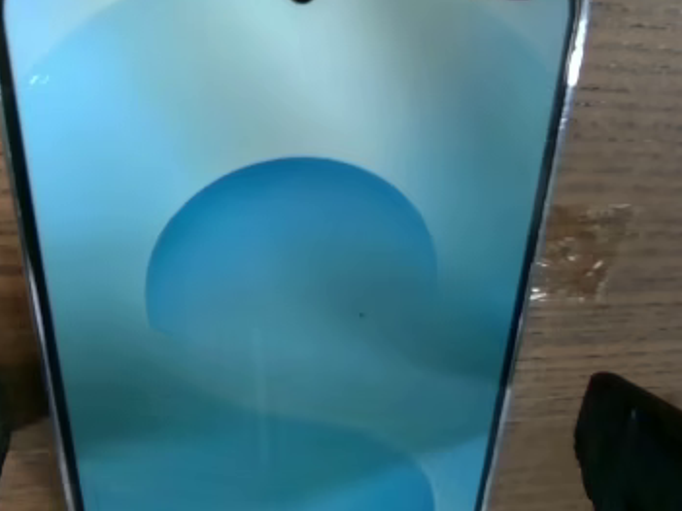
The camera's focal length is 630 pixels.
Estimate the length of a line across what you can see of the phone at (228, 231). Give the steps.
Actual size ≈ 7.0 cm
Opposite edges: (22, 231), (539, 231)
Size in the image = 539 - 22 = 517 px
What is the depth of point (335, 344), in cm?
9.1
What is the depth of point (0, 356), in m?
0.094
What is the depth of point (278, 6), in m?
0.071
